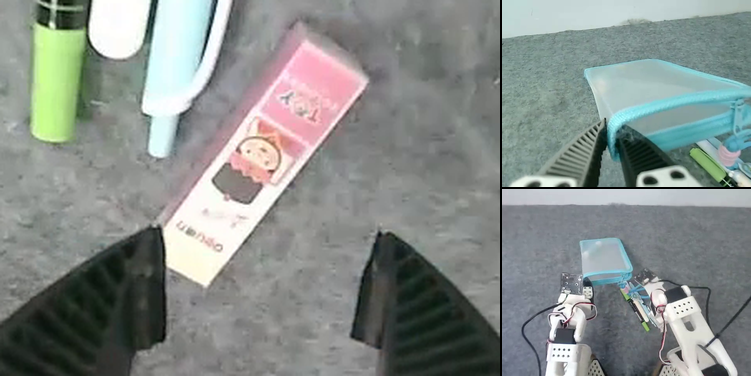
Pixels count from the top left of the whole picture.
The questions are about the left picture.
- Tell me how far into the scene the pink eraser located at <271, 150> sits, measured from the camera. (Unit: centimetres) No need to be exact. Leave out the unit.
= 16
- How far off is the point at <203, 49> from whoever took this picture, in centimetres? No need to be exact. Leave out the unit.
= 16
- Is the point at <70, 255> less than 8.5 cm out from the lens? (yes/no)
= no
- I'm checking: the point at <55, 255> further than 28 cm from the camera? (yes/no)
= no
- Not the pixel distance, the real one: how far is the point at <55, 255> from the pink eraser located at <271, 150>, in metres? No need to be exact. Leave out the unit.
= 0.07
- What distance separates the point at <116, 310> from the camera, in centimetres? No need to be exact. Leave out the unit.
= 11
